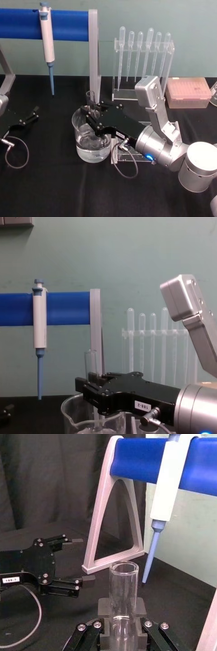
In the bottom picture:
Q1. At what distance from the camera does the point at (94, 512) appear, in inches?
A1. Estimated at 18.5 in.

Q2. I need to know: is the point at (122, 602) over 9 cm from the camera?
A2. yes

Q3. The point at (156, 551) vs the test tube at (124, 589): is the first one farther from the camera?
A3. yes

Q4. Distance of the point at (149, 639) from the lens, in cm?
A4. Estimated at 13.5 cm.

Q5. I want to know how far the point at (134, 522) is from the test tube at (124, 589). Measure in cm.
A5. 40.8 cm

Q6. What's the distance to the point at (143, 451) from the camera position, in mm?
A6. It's about 370 mm away.

